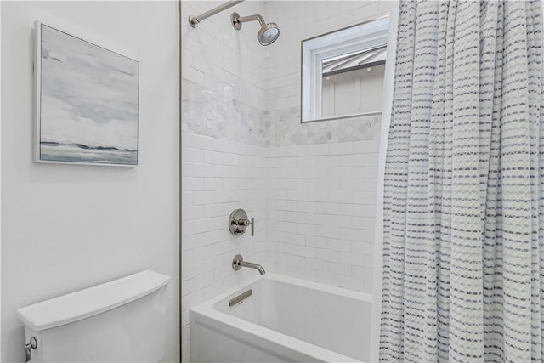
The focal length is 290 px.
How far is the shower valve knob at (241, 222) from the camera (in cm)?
177.8
